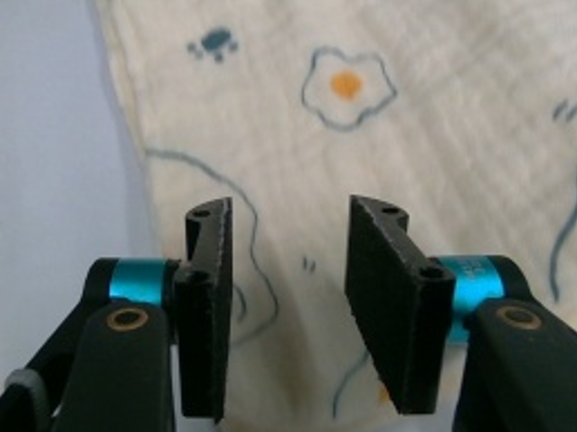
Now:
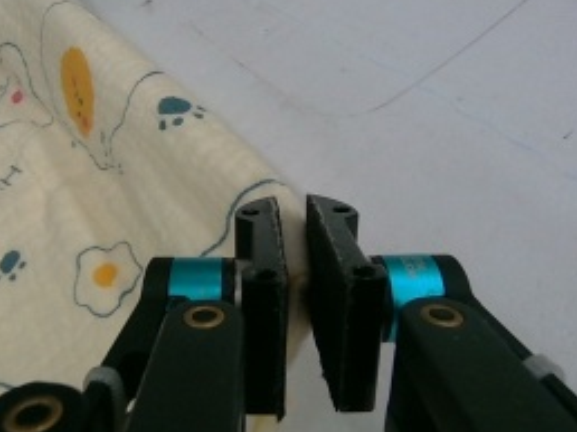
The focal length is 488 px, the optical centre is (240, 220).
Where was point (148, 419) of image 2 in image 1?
on the gripper
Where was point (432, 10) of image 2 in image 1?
out of view
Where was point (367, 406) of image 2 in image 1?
on the gripper
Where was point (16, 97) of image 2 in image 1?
out of view
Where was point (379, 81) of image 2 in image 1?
out of view
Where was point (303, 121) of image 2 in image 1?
out of view
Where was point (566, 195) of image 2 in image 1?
out of view
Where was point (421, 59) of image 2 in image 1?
out of view
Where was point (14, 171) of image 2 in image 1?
out of view
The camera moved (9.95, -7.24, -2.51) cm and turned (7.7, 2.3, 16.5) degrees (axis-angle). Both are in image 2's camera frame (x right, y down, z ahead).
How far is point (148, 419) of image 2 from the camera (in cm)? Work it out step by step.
Match in image 1: it moves with the camera, so can't triangulate
Estimated depth ~ 5.1 cm
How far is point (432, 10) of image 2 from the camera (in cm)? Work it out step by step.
Match in image 1: out of view, so can't triangulate
Estimated depth ~ 21.2 cm
